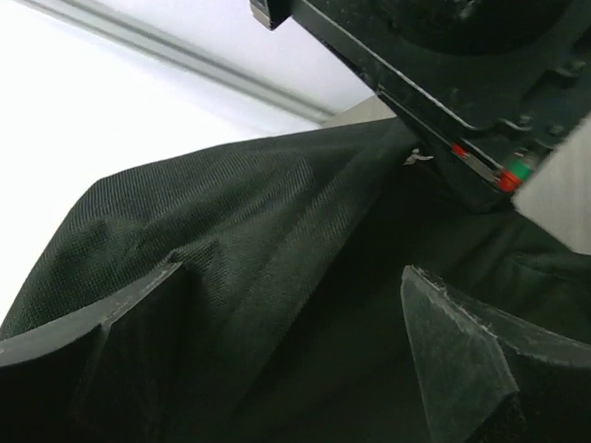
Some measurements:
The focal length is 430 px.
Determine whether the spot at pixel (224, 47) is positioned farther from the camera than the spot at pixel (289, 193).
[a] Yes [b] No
a
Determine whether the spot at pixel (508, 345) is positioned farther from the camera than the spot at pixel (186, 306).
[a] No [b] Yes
a
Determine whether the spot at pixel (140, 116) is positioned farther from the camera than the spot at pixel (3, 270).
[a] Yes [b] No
a
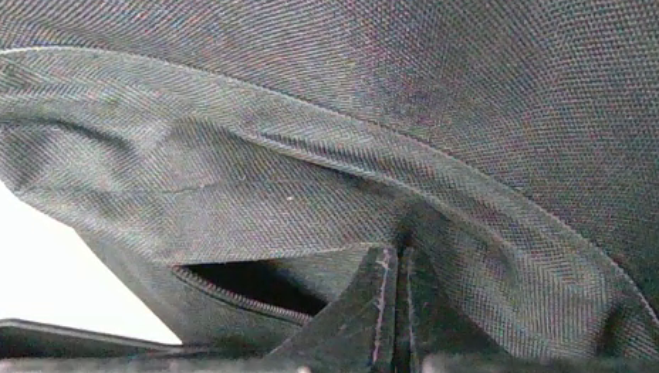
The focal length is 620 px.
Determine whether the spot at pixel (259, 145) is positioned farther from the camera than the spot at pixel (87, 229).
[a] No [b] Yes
a
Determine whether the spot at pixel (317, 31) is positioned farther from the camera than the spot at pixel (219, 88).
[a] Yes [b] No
b
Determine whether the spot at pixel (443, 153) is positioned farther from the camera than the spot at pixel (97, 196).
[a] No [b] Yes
a
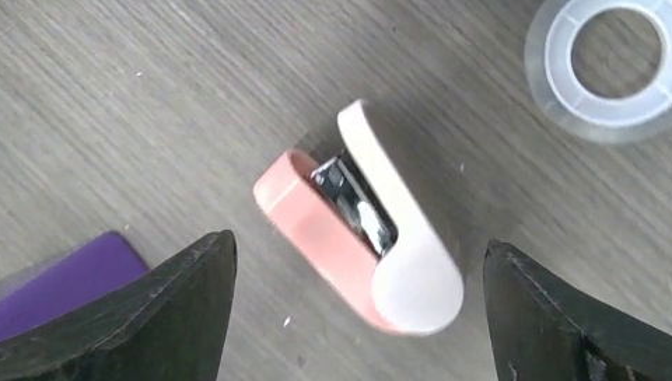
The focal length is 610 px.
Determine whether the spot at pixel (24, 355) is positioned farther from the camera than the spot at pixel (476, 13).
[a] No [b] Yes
a
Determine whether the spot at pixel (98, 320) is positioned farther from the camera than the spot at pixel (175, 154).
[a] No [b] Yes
a
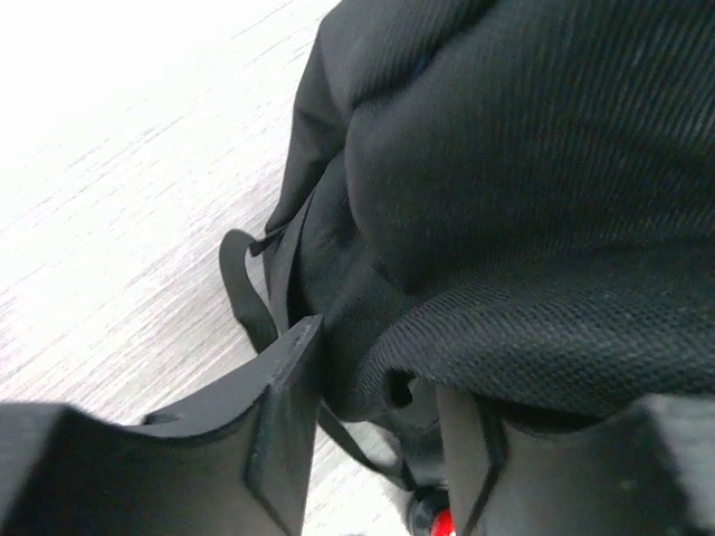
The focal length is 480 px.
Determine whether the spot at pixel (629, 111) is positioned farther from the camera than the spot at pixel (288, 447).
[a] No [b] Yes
a
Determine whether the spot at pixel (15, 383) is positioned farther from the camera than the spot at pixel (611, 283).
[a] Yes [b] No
a
